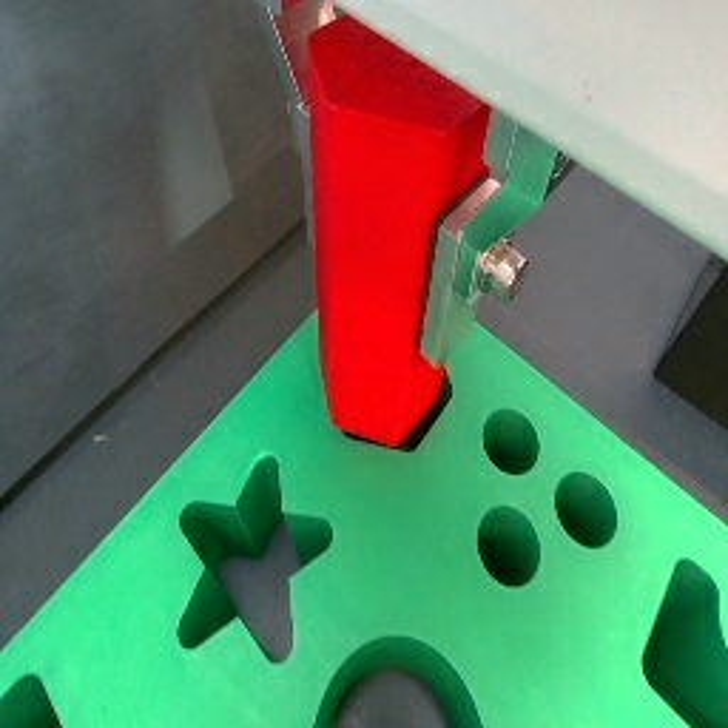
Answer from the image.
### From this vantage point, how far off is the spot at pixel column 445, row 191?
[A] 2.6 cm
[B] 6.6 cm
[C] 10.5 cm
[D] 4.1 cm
[C] 10.5 cm

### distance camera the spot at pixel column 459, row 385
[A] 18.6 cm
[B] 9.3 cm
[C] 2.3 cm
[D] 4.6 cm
[A] 18.6 cm

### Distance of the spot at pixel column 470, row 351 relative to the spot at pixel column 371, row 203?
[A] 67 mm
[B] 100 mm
[B] 100 mm

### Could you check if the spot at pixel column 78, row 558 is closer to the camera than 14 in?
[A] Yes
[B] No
[A] Yes

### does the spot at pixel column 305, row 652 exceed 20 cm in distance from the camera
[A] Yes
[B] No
[B] No

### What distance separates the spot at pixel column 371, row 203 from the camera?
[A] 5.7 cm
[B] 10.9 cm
[B] 10.9 cm

